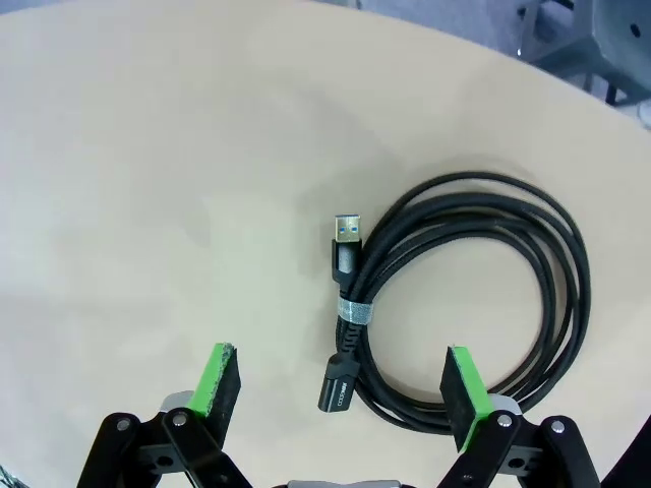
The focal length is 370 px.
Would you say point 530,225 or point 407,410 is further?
point 407,410

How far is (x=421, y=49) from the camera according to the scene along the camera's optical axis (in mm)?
164

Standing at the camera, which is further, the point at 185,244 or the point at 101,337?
the point at 101,337

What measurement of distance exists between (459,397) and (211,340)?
156 millimetres

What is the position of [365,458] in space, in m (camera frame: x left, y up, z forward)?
(-0.028, -0.145, 0.230)

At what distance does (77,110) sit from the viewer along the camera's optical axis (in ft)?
0.610

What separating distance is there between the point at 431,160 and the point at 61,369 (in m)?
0.318

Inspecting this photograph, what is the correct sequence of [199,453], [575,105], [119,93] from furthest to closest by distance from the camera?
[119,93]
[575,105]
[199,453]

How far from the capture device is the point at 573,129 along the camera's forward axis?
0.165 meters

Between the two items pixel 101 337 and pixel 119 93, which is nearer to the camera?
pixel 119 93

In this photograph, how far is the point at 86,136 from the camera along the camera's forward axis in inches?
7.47

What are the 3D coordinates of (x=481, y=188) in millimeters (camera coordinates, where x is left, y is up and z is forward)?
(-81, 33, 178)

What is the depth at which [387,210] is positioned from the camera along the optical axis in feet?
0.611

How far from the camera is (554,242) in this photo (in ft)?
0.576

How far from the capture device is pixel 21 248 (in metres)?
0.216

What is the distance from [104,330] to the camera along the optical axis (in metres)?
0.224

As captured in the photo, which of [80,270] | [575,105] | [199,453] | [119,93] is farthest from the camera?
[80,270]

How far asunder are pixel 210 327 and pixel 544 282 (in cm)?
19.9

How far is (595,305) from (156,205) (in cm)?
27.6

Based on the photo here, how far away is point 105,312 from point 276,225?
140mm

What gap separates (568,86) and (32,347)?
0.437 m

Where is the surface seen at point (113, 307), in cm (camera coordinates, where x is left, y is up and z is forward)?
(14.3, -3.8, 21.8)

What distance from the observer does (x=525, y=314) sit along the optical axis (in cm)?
19.4
